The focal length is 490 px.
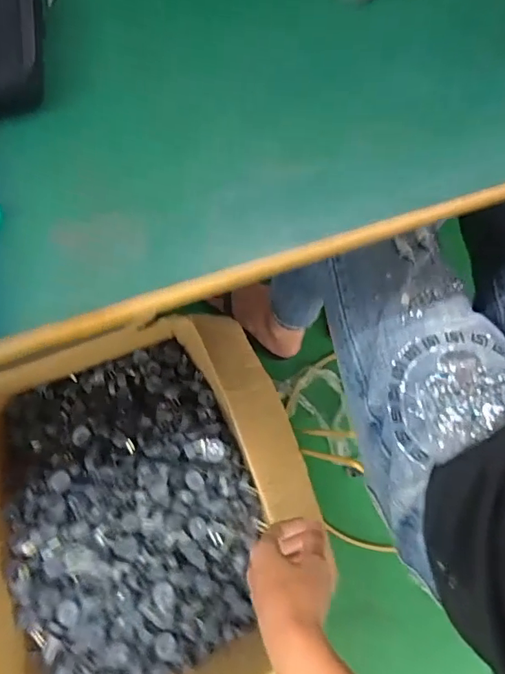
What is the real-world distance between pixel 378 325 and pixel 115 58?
0.961 feet

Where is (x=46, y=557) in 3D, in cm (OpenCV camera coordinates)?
(-30.3, 31.8, 71.3)

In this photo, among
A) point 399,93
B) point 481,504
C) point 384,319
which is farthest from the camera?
point 399,93

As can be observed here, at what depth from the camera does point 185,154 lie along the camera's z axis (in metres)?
0.452

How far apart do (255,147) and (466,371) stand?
27.4cm

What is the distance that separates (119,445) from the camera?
0.750 meters

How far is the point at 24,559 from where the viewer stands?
707 mm

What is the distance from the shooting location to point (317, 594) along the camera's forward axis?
41.0 cm

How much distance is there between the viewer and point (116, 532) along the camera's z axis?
0.694m

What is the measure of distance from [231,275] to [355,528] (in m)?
0.803

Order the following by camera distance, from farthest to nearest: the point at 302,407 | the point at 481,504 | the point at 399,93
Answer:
the point at 302,407 → the point at 399,93 → the point at 481,504

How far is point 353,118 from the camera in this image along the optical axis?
0.488 m

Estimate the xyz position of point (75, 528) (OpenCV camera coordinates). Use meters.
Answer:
(-0.258, 0.273, 0.706)

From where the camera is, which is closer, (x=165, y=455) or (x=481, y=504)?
(x=481, y=504)

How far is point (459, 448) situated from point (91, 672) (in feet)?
1.980

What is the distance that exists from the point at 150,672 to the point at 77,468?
11.31 inches

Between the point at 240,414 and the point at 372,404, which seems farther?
the point at 240,414

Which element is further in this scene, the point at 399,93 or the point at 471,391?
the point at 399,93

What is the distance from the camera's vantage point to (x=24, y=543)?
716 mm

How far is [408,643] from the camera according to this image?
88.4 centimetres

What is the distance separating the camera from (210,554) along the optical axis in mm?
711

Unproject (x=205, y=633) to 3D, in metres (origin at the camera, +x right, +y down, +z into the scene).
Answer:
(-0.070, 0.413, 0.723)

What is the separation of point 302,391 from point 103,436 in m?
0.388
